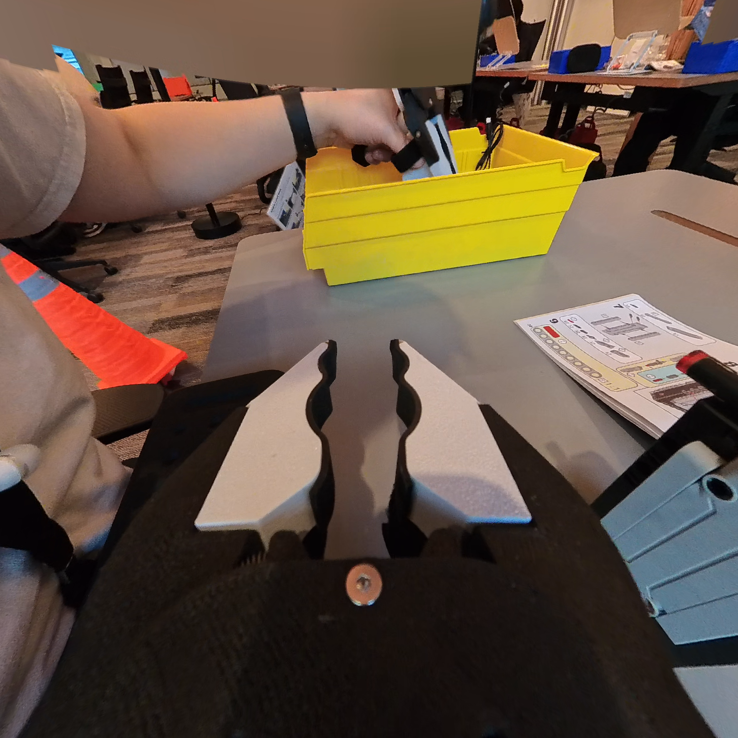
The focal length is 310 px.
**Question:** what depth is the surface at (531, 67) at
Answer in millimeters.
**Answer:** approximately 2468 mm

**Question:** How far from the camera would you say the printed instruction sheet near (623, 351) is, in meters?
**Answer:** approximately 0.244 m

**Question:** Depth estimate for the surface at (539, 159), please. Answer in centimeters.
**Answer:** approximately 36.5 cm

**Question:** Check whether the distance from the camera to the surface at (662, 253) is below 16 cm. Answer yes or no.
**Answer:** no

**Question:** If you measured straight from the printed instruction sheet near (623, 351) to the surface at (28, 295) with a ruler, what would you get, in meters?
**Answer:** approximately 1.422 m

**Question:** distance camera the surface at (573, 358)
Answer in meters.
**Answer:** approximately 0.244 m

